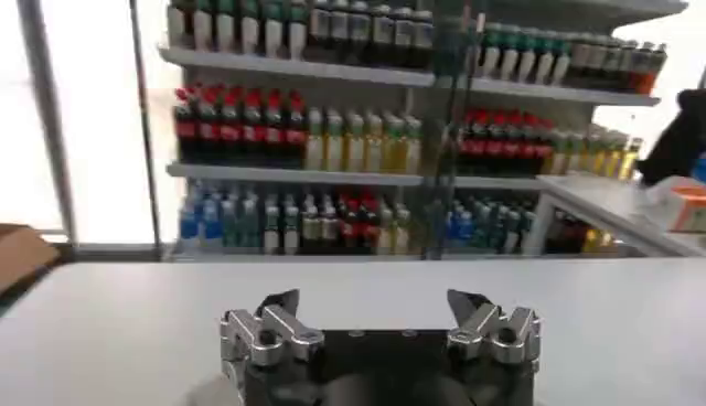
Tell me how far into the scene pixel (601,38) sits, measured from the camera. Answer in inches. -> 53.9 in
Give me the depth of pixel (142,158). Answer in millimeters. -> 1777 mm
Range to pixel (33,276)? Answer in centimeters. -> 170.9 cm
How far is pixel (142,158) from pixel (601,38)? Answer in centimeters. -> 205.9 cm
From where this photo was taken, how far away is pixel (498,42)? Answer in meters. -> 1.298 m
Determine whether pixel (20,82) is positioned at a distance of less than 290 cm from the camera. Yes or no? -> yes
